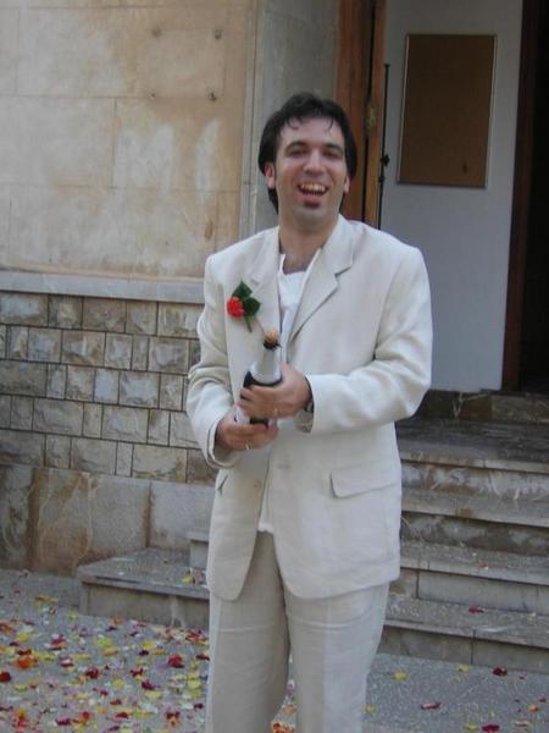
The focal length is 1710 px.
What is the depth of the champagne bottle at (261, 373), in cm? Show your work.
Endpoints: (276, 332), (248, 423)
Actual size ≈ 18.4 cm
Size in the image = √((276 - 248)² + (423 - 332)²) = 95 px
Depth = focal length · actual size / size in the image = 1710 · 18.4 / 95 = 331.2 cm
